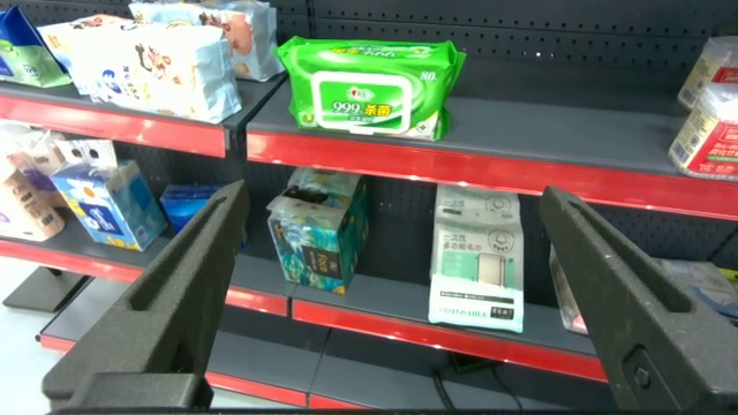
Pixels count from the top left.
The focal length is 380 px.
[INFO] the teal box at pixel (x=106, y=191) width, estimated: 6.0 inches
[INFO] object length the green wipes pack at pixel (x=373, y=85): 7.0 inches
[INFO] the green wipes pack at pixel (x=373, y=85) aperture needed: 4.2 inches
